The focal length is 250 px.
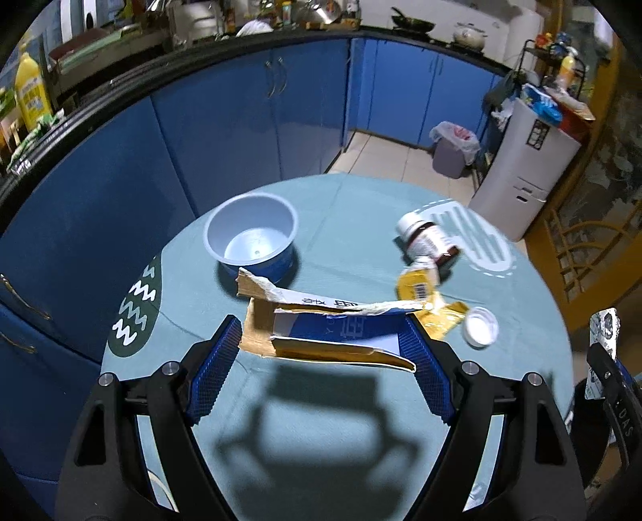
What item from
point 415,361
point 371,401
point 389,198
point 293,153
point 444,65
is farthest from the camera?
point 444,65

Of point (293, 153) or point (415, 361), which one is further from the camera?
point (293, 153)

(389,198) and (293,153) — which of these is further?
(293,153)

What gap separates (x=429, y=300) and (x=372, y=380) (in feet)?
0.29

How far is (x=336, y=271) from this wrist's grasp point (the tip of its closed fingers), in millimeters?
117

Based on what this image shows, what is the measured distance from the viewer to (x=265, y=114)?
1.896 feet

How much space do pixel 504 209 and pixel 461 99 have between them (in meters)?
0.75

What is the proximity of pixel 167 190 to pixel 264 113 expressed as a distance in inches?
13.75

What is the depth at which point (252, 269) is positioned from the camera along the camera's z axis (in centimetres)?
19.5

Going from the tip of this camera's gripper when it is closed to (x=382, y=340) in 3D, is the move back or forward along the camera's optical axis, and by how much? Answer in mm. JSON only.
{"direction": "back", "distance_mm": 20}

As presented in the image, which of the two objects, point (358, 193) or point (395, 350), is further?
point (358, 193)

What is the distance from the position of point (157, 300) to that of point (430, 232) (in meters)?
0.29

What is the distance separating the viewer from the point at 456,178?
53.87 inches

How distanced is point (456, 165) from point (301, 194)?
138.8 cm

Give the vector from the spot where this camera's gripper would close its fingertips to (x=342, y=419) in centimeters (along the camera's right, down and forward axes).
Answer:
(1.7, 9.2, 3.4)

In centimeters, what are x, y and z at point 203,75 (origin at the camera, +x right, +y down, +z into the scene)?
(-21.8, -33.9, 32.9)

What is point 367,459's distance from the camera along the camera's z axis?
0.471ft

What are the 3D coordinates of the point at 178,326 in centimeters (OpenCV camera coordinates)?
(-13.7, 6.5, 20.3)

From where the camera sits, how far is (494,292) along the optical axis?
0.765 feet

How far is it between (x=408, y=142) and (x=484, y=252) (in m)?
1.57

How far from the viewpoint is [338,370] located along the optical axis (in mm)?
189

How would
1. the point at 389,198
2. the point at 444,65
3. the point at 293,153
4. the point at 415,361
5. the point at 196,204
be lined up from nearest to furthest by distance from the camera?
1. the point at 415,361
2. the point at 389,198
3. the point at 196,204
4. the point at 293,153
5. the point at 444,65

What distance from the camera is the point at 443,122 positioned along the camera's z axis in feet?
4.13

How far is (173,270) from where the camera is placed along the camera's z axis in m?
0.24

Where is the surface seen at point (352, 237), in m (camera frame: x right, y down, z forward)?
(0.035, -0.022, 0.271)

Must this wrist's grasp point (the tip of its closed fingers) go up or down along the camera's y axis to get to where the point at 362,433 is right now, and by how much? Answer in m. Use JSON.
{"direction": "down", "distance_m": 0.104}

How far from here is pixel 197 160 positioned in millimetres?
424
